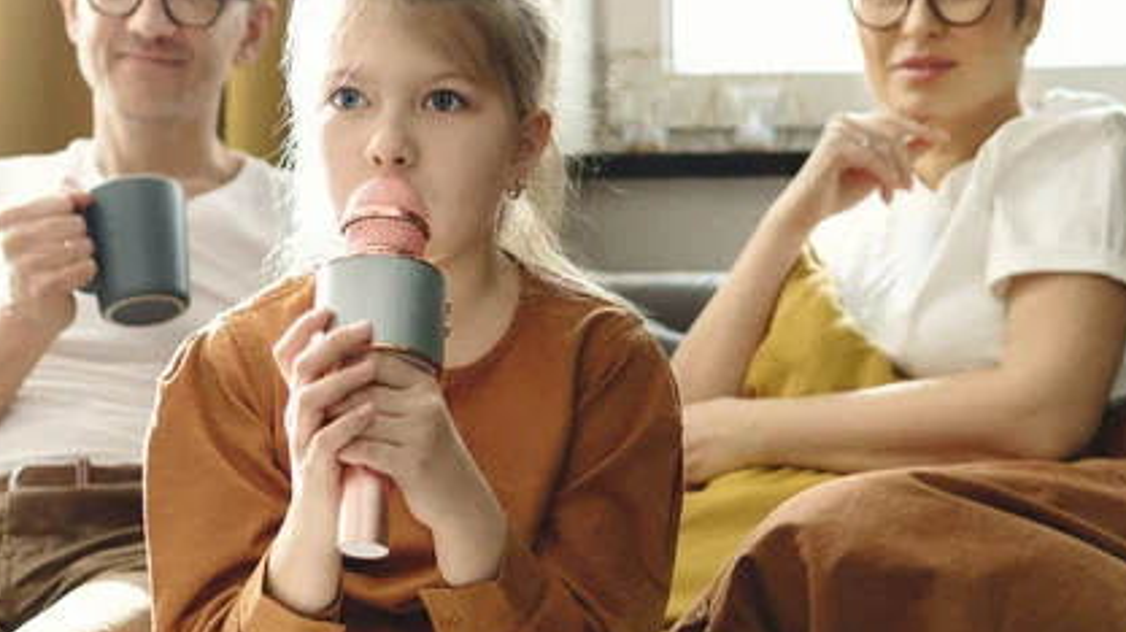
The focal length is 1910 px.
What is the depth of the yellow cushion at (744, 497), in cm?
185.8
